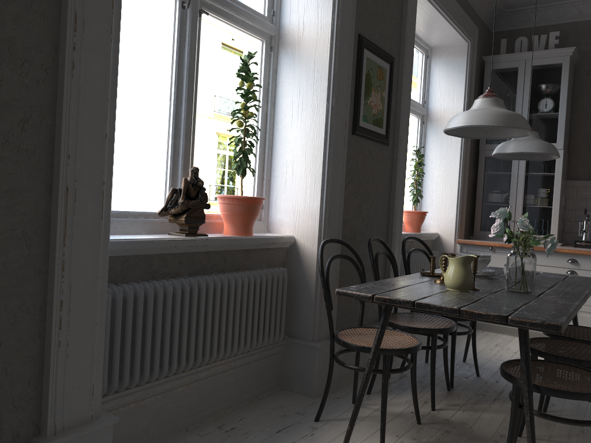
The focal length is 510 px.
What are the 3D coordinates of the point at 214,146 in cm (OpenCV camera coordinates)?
(-155, -113, 771)

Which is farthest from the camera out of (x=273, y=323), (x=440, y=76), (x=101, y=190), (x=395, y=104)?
(x=440, y=76)

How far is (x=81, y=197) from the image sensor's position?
5.35ft

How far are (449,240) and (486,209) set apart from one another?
1.97 feet

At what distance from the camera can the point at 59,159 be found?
1561mm

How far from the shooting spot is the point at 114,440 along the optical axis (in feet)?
6.79

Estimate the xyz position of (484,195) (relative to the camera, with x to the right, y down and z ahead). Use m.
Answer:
(1.73, -0.27, 5.31)

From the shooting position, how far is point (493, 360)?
12.7ft

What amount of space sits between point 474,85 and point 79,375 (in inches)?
180

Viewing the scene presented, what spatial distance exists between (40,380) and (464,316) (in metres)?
1.52

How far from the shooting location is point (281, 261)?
299 centimetres

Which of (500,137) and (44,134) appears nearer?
(44,134)

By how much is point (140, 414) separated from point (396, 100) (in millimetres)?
2621

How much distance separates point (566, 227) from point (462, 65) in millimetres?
1958

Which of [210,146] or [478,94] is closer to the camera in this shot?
[478,94]

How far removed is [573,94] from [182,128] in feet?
14.3

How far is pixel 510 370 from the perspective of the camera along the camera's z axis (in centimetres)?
215

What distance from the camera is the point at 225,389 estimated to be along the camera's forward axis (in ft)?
8.59

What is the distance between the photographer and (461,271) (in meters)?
2.36

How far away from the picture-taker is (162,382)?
7.33 ft

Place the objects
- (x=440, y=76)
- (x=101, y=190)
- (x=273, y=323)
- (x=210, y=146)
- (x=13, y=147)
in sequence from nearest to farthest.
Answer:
(x=13, y=147)
(x=101, y=190)
(x=273, y=323)
(x=440, y=76)
(x=210, y=146)

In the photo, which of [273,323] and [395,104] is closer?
[273,323]

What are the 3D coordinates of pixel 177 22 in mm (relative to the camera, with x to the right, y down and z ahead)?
(-673, -958, 2456)
